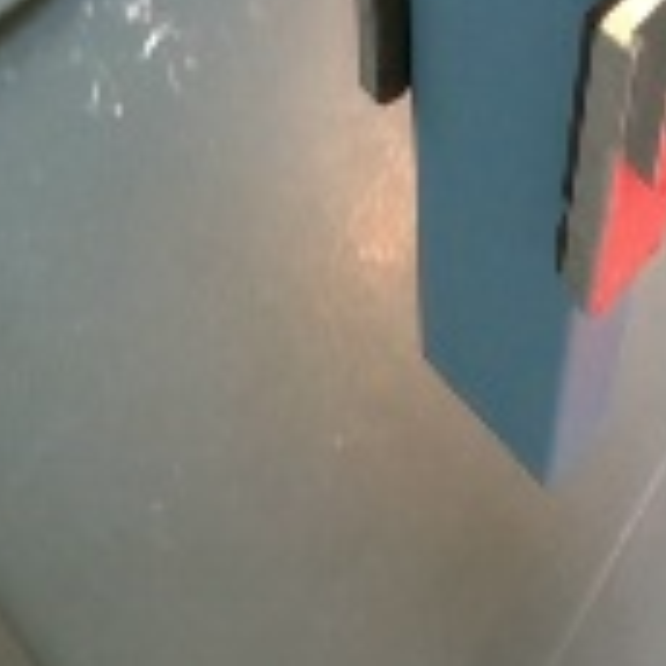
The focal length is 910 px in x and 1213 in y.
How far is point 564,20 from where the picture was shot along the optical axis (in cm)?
11.8

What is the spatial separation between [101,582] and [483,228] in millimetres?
146

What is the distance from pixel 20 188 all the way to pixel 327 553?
0.470 feet

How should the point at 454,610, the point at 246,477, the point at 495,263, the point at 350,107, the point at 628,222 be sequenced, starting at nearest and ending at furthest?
the point at 628,222
the point at 495,263
the point at 454,610
the point at 246,477
the point at 350,107

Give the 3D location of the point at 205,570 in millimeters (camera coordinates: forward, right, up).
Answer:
(254, -34, -49)

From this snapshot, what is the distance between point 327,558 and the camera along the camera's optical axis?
251 millimetres

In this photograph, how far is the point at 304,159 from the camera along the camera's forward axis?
30.5 cm

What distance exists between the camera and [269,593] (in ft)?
0.818

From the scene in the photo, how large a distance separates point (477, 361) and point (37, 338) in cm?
15.7

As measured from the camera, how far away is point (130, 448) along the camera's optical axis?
27.1 centimetres

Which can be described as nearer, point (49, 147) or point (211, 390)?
point (211, 390)

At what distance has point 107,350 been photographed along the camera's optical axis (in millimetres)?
285

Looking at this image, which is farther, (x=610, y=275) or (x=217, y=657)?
(x=217, y=657)

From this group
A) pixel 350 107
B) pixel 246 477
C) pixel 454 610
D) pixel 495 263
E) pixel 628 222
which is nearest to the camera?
pixel 628 222

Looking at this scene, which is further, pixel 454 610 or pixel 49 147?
pixel 49 147

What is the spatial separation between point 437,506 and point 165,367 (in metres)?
0.088

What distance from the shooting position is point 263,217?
11.73 inches

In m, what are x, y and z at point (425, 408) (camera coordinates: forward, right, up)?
(0.265, 0.028, -0.017)

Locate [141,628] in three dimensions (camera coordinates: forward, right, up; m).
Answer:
(0.250, -0.050, -0.059)

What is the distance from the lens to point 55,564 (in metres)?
0.260

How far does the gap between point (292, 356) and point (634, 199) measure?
165mm

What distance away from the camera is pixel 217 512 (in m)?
0.260

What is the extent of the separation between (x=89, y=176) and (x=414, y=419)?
128mm
